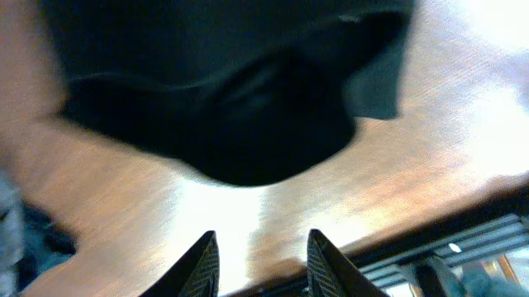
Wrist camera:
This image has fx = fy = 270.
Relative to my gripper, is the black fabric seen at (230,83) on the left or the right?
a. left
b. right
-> a
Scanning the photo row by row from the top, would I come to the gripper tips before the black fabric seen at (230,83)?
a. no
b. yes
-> a
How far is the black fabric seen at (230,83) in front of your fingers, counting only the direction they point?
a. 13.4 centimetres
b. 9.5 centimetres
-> a
